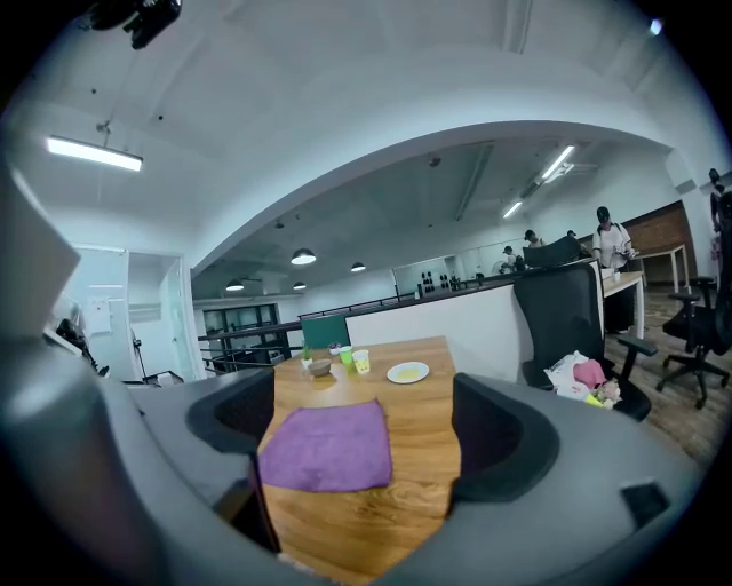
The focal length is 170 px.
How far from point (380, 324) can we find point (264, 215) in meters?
1.67

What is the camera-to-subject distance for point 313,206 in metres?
3.34

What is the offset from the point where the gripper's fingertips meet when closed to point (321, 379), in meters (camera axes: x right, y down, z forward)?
(-0.179, 0.346, 0.588)

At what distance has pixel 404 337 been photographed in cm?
102.1

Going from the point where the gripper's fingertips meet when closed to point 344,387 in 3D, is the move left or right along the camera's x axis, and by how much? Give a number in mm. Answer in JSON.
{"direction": "left", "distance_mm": 66}

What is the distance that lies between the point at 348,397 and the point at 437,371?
0.32m

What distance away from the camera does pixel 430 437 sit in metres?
0.28

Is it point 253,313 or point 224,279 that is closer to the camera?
point 224,279

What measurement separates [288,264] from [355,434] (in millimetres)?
5551

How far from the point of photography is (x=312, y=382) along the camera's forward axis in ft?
2.20

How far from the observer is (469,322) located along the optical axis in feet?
2.94

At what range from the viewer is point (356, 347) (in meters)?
1.10

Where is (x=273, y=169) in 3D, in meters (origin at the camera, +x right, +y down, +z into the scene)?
(-0.975, -1.288, 1.513)

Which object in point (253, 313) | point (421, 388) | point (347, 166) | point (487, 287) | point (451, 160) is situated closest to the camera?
point (421, 388)

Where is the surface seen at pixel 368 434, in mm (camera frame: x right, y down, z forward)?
(11, 337, 328)

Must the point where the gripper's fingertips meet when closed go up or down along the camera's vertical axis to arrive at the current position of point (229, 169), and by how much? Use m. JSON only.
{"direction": "up", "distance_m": 1.798}

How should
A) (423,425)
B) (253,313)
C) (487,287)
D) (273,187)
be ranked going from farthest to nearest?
(253,313)
(273,187)
(487,287)
(423,425)

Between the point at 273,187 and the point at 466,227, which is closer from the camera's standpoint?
the point at 273,187

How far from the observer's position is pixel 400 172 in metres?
2.87

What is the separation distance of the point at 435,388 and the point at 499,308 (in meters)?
0.70

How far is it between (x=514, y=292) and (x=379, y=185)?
3220 millimetres

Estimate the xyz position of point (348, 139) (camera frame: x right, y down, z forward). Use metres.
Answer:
(-0.138, -1.310, 1.217)

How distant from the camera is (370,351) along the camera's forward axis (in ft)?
3.13

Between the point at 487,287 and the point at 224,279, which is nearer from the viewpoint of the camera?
the point at 487,287

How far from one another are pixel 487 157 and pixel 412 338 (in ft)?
13.07

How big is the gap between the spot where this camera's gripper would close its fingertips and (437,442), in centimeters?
33.3

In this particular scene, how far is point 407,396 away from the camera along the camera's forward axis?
453 millimetres
